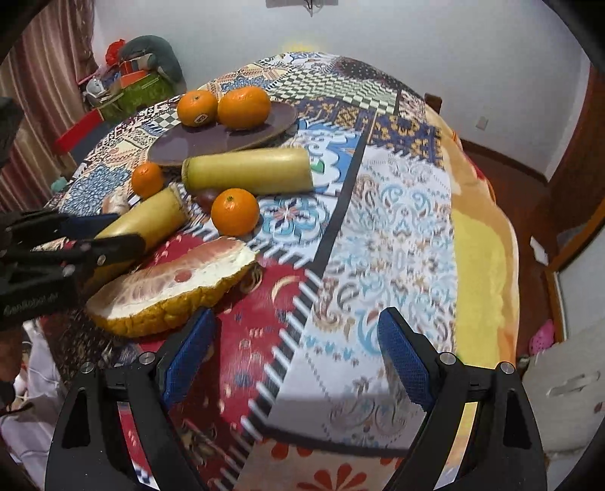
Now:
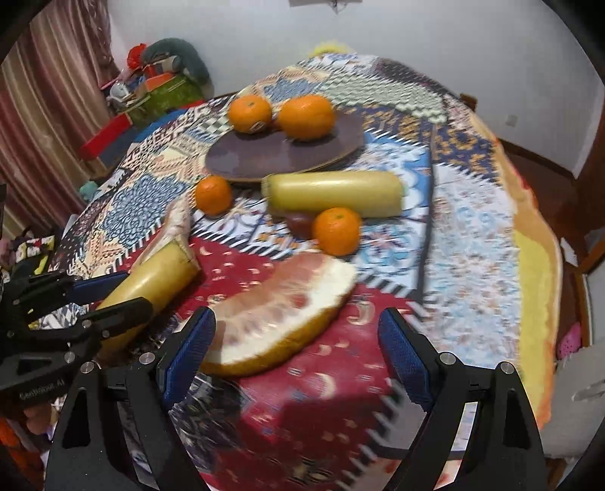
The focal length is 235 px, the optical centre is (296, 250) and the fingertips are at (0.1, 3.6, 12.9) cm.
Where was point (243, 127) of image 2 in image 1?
[188, 120]
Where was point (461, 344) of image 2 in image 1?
[372, 319]
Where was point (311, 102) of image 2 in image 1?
[247, 92]
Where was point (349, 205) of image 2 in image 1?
[256, 180]
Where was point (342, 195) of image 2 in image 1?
[249, 171]
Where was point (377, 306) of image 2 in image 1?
[268, 274]
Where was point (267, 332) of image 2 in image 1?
[146, 299]
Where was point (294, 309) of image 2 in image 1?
[175, 282]
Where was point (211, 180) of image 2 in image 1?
[145, 165]
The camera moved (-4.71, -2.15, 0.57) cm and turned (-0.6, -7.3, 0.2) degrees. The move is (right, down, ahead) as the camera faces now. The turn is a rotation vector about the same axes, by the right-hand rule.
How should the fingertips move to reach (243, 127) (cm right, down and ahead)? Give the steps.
Match in image 1: (188, 120)
Lens distortion: too large to triangulate
Depth by eye ≈ 27.9 cm
Right of the camera ≈ -7.1 cm
Down from the camera ≈ -16.6 cm
Offset = (right, down, depth) − fingertips = (-7.1, -16.6, 27.9) − (0.1, 3.6, 12.9) = (-7.2, -20.2, 15.0) cm
Would the fingertips close on that exact spot? no
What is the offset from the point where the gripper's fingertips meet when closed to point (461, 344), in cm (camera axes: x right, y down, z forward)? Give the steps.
Match in image 1: (372, 319)
Lens distortion: too large to triangulate
Depth by eye ≈ 11.3 cm
Right of the camera ≈ 10.6 cm
Down from the camera ≈ 6.0 cm
Offset = (right, down, depth) − fingertips = (10.6, 6.0, 11.3) − (0.1, 3.6, 12.9) = (10.5, 2.4, -1.6) cm
Would the fingertips close on that exact spot? no
